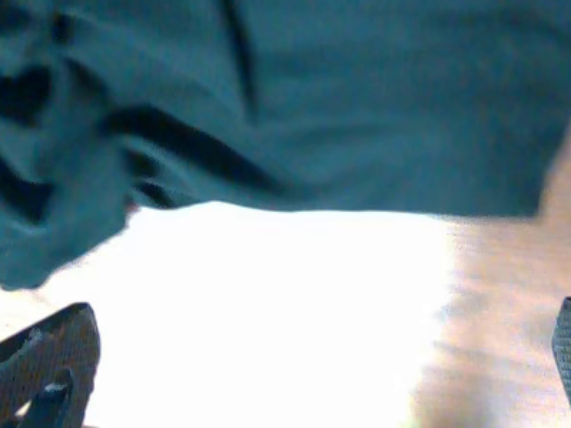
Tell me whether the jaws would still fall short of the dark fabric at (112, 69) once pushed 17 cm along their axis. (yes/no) Yes
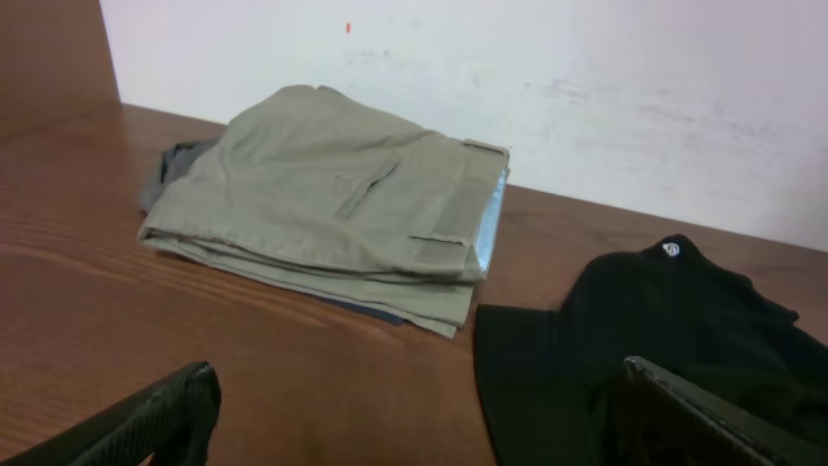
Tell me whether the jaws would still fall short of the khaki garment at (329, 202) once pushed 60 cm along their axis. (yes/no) No
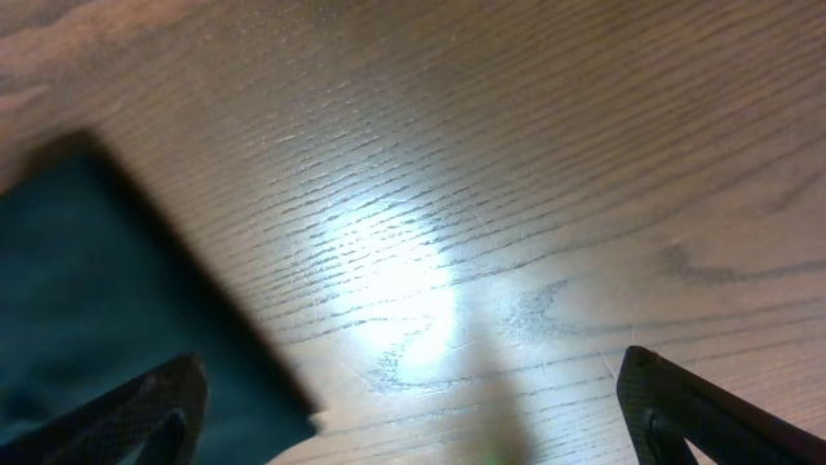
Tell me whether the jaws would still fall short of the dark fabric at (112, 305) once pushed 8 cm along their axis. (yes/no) Yes
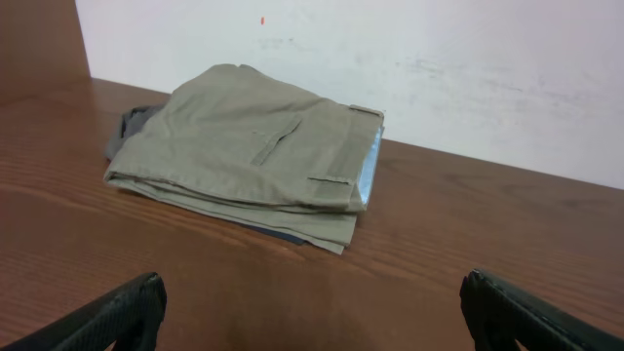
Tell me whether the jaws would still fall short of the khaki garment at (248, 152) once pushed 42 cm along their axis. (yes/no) No
